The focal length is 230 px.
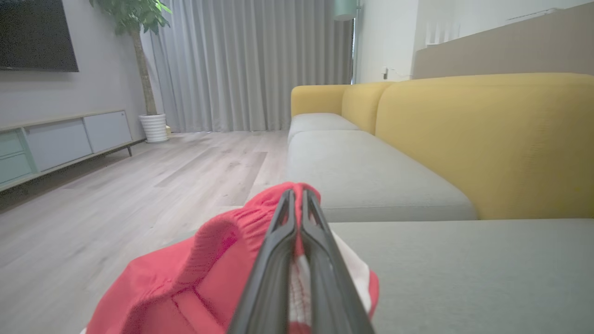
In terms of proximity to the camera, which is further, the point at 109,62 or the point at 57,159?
the point at 109,62

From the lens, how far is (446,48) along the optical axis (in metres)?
1.286

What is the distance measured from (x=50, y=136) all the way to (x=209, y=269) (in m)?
2.304

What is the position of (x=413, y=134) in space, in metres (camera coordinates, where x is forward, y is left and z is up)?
(1.071, -0.553, 0.201)

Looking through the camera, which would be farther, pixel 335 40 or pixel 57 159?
pixel 335 40

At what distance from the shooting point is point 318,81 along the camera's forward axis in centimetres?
356.8

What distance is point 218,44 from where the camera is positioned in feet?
11.020

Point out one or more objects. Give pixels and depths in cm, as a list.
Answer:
- TV cabinet (56, 139): 161.4 cm
- potted plant (153, 125): 296.2 cm

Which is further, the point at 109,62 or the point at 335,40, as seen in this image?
the point at 335,40

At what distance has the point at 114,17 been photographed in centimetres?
251.9

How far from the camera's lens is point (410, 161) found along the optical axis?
35.70 inches

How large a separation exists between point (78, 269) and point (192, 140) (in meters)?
2.479

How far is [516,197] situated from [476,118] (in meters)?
0.260

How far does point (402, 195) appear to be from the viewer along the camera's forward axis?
641 mm

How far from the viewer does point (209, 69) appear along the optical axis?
346.9 centimetres

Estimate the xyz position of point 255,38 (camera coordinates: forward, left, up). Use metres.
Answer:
(3.341, 0.610, 2.062)

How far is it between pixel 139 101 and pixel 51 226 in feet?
7.705

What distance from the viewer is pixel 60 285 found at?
2.598ft
